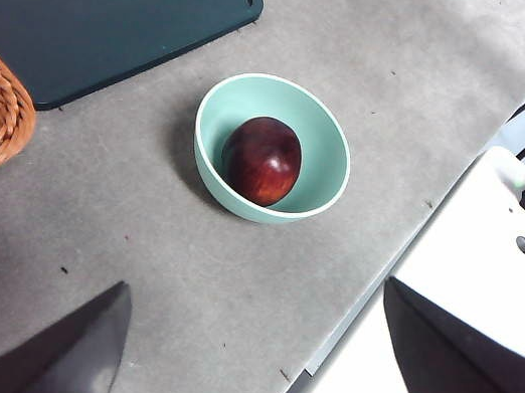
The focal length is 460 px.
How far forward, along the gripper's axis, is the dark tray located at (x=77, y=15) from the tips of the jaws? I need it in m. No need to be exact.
0.30
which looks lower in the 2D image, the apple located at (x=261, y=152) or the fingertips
the fingertips
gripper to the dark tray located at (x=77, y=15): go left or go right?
left
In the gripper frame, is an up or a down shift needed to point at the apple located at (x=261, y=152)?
down
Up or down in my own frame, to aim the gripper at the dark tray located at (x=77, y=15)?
up
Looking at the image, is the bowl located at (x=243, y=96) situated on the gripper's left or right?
left
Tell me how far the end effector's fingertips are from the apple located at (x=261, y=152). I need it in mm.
204
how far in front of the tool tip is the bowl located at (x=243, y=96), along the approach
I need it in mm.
260
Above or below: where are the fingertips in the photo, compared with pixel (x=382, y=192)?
below
